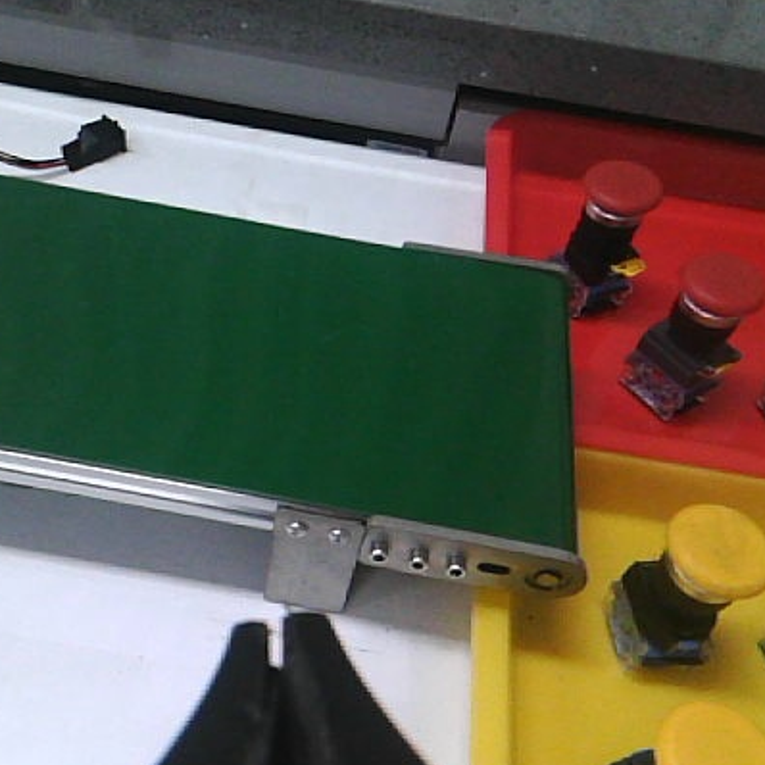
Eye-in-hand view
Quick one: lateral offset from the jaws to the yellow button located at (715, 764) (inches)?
right: 5.1
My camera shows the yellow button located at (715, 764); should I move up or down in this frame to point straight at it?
down
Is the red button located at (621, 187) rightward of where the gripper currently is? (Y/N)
Y
